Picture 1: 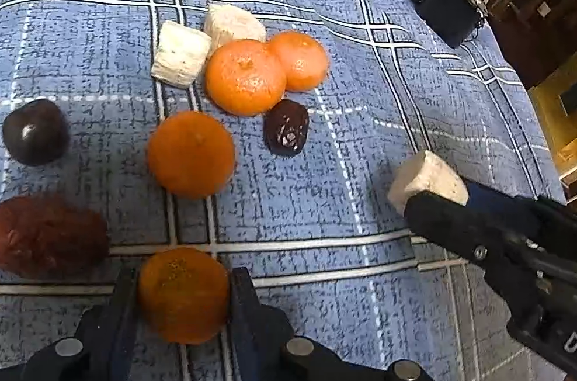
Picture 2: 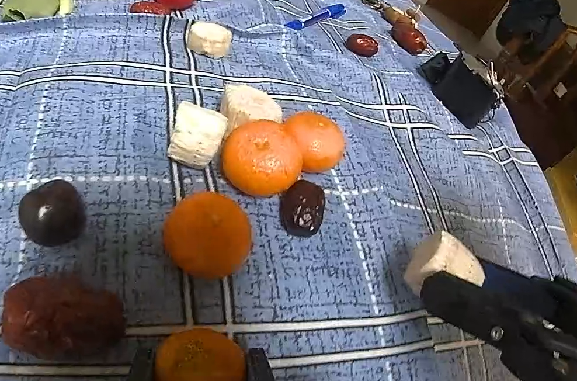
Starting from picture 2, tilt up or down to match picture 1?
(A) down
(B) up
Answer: A
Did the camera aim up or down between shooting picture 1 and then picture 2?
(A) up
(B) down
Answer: A
